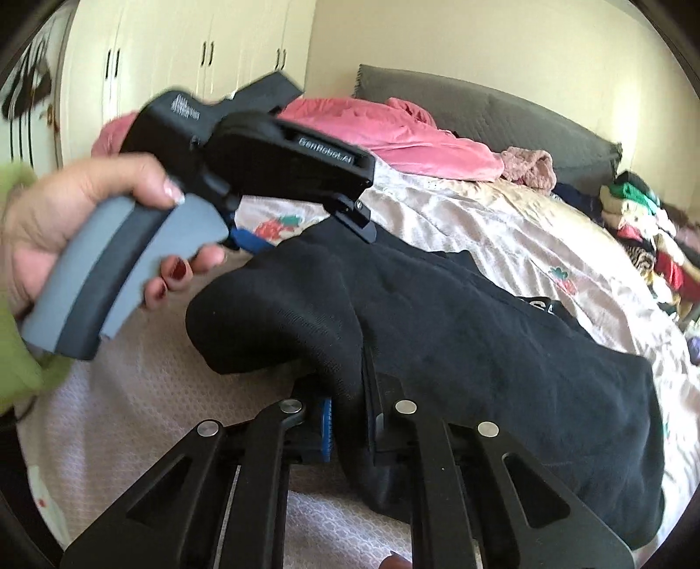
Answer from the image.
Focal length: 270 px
### Which one is more distant from the lens: the spot at pixel <541, 255> or the spot at pixel <157, 112>? Format: JSON
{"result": "spot at pixel <541, 255>"}

### Could you work out the distance between the black garment near <481, 350> and the spot at pixel <541, 255> (meters)? Format: JSON
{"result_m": 0.297}

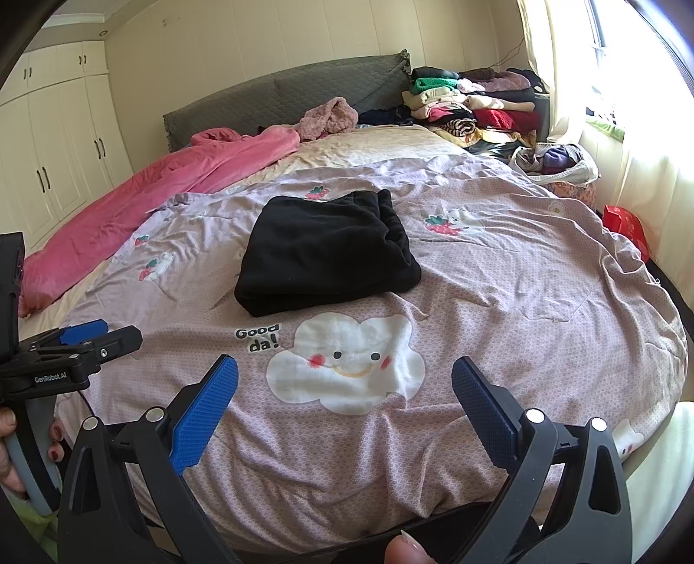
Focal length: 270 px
### Which one is more distant from the lens: the spot at pixel <130, 348> or the spot at pixel <152, 367>? Format: JSON
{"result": "spot at pixel <152, 367>"}

### Could you work out the distance between the spot at pixel <398, 93> and the spot at pixel <151, 296> (meters)? Format: JSON
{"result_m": 2.116}

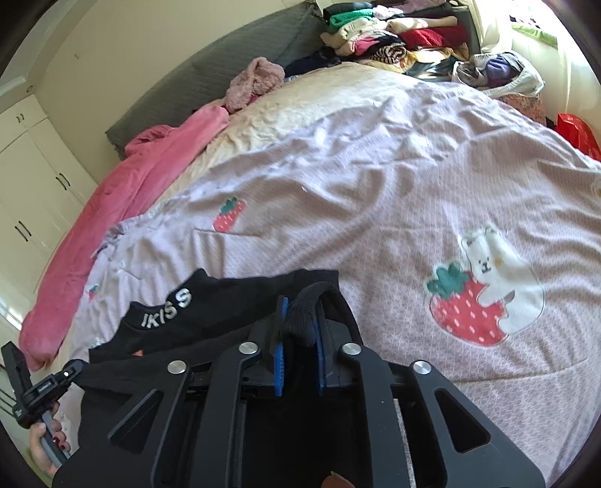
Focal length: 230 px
### Which one is more distant from the lens: the spot at pixel <118, 256> or the grey headboard near <233, 71>? Format: JSON
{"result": "grey headboard near <233, 71>"}

### Could you work out the distance between the spot at pixel <248, 61> and the spot at pixel <198, 118> (meters)? Format: JSON
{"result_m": 0.919}

